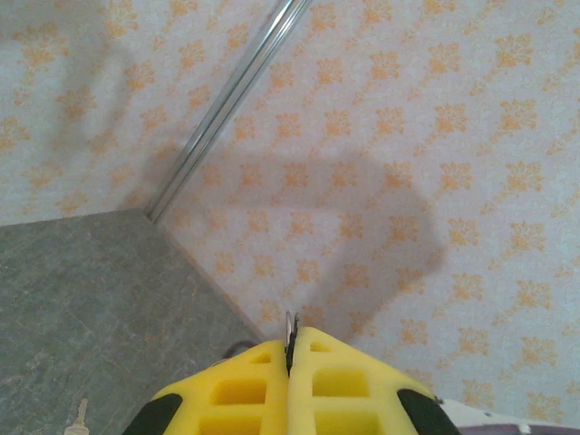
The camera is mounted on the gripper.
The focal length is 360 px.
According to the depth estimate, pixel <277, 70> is 26.4 in from the camera.
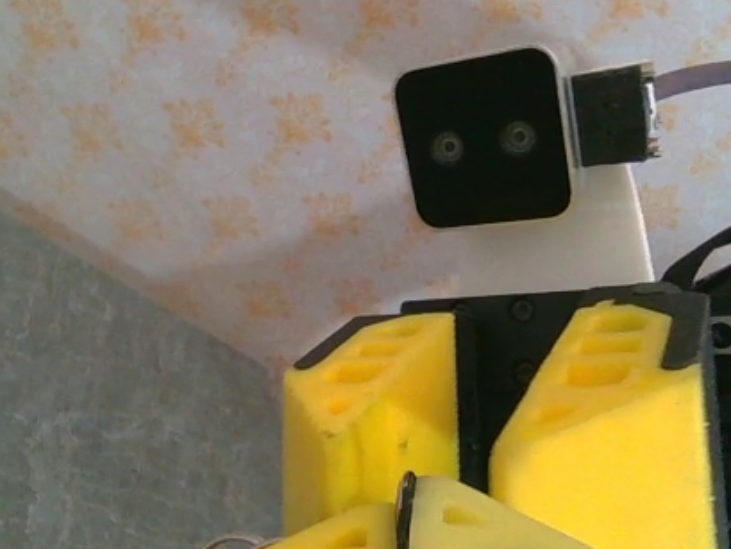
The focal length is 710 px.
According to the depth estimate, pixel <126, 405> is 22.7 in from the camera.
